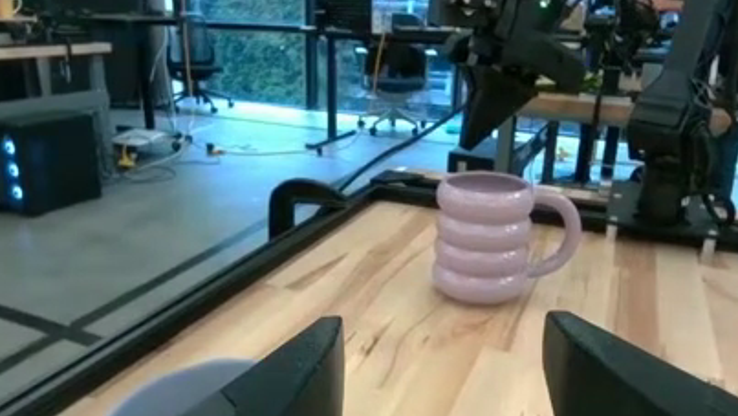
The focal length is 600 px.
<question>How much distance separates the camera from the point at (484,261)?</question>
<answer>51 centimeters.</answer>
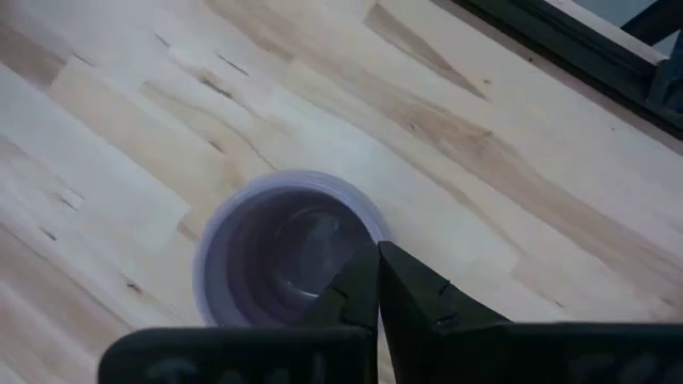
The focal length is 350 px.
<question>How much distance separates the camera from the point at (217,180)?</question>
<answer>25 centimeters.</answer>
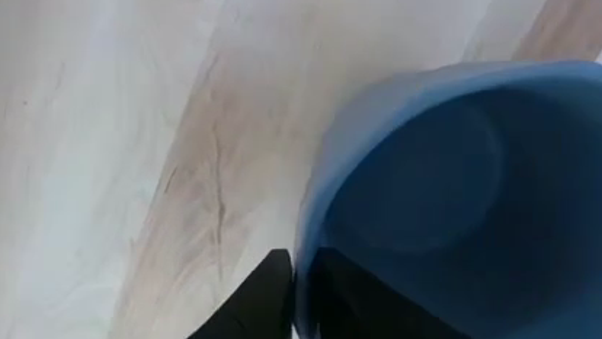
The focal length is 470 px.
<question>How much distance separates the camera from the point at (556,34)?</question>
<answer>18 centimeters.</answer>
